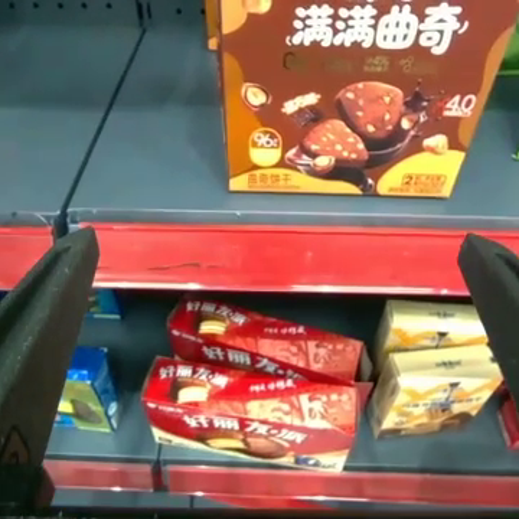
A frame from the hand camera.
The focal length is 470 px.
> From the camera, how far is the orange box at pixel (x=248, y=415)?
54.3 cm, roughly.
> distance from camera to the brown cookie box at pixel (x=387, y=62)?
The brown cookie box at pixel (x=387, y=62) sits about 24.1 cm away.
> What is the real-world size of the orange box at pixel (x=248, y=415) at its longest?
Somewhere around 24.7 cm.
